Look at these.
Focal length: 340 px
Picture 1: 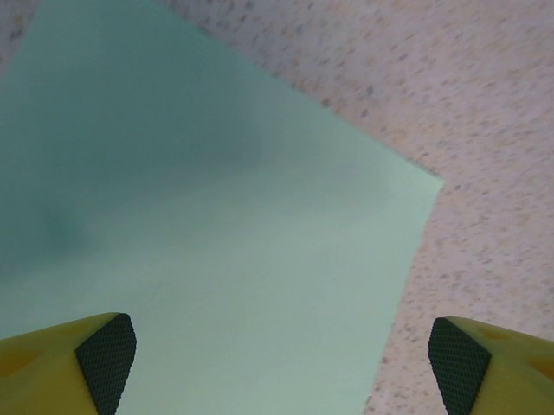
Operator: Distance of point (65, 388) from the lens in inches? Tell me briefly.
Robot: Close to 2.6 in.
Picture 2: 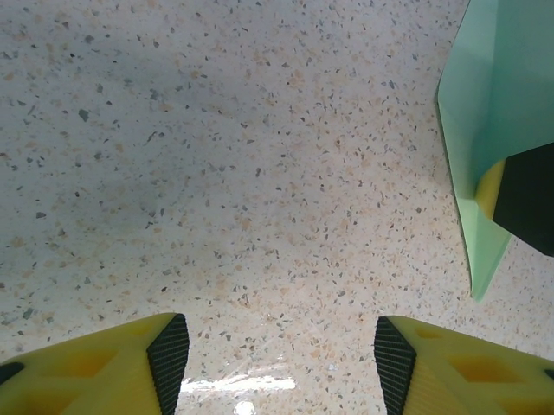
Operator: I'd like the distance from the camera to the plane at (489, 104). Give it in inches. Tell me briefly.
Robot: Estimated at 9.0 in.
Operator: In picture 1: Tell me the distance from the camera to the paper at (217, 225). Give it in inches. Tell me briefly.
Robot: The paper at (217, 225) sits about 5.4 in away.
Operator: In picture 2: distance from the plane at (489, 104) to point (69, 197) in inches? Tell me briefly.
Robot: Just about 10.1 in.
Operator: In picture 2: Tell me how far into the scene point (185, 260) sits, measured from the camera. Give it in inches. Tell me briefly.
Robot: Somewhere near 5.6 in.
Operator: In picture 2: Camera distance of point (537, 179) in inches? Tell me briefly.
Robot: Roughly 6.6 in from the viewpoint.
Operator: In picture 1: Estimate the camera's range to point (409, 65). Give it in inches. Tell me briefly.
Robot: Its depth is about 6.9 in.
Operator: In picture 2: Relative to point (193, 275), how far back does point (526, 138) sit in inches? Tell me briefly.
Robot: 2.3 in farther.
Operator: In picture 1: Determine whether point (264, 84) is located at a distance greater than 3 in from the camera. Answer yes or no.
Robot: yes
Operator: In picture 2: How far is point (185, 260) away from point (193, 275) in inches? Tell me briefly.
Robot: Around 0.3 in, point to point.
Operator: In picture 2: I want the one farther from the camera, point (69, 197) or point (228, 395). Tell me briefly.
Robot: Point (228, 395) lies farther out.
